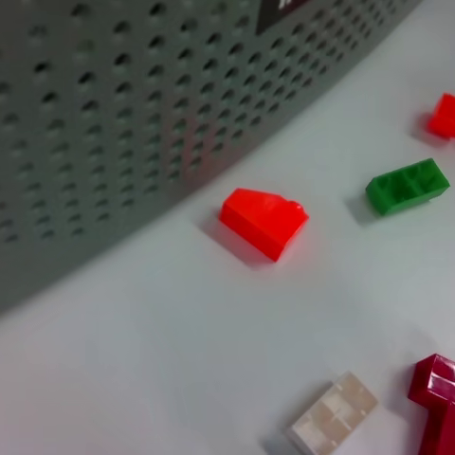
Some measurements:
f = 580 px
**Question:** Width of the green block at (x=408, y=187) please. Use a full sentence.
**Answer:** The green block at (x=408, y=187) is roughly 0.7 in across.

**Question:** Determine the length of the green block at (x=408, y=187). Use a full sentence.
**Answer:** Lengthwise, the green block at (x=408, y=187) comes in at around 1.3 in.

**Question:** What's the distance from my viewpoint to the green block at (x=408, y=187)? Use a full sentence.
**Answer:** From the lens, the green block at (x=408, y=187) is about 10.1 in away.

